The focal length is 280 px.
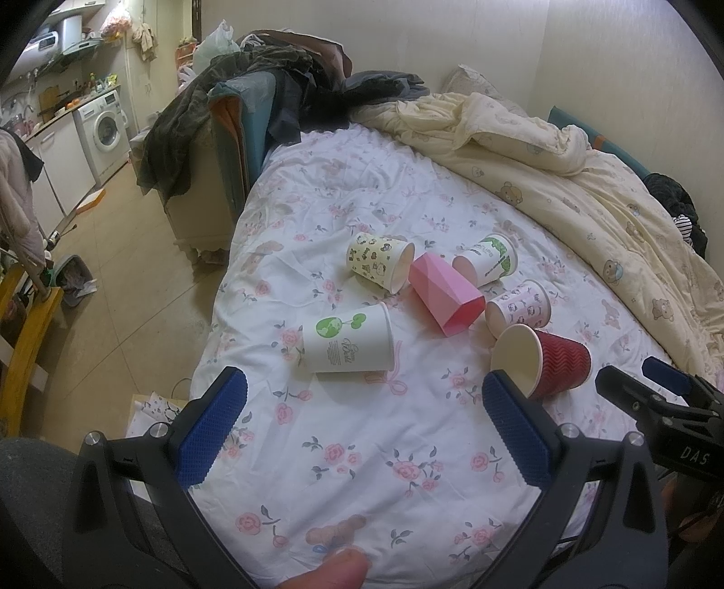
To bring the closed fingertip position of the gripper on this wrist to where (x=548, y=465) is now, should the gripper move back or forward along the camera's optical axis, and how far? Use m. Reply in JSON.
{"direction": "back", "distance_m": 0.077}

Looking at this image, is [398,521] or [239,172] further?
[239,172]

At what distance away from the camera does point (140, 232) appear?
3.585 ft

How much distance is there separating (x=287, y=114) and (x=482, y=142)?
0.509m

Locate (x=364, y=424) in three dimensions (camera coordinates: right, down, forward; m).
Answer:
(0.001, 0.125, 0.240)

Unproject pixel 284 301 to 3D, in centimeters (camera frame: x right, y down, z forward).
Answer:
(-9.0, 1.1, 30.7)

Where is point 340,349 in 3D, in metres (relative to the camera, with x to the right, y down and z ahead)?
(-0.021, 0.052, 0.243)

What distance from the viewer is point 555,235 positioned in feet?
1.585

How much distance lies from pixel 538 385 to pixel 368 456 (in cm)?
17.5

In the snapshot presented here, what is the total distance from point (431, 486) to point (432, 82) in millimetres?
1776

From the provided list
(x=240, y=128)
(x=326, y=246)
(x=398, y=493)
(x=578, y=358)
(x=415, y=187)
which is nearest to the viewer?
(x=398, y=493)

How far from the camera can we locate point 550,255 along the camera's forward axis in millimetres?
438

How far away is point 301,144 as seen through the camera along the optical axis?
580 mm

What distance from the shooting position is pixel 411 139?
672 millimetres

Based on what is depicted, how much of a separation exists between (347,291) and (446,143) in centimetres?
49.7

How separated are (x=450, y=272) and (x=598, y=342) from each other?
0.957 ft

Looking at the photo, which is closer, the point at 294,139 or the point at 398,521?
the point at 398,521

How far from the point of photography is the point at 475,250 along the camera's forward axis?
356 mm

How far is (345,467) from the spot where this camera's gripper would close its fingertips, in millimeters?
140

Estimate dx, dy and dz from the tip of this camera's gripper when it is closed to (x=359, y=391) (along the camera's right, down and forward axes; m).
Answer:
(-0.004, 0.064, 0.134)

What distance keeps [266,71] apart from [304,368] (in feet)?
2.460

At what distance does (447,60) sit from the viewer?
113.7cm

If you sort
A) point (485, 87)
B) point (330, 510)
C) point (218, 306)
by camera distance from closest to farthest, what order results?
point (330, 510) < point (218, 306) < point (485, 87)

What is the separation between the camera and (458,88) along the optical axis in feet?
3.920

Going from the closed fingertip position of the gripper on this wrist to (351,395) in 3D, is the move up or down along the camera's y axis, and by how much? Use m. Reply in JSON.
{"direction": "down", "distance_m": 0.068}

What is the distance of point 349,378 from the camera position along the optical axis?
273mm

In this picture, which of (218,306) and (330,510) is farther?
(218,306)
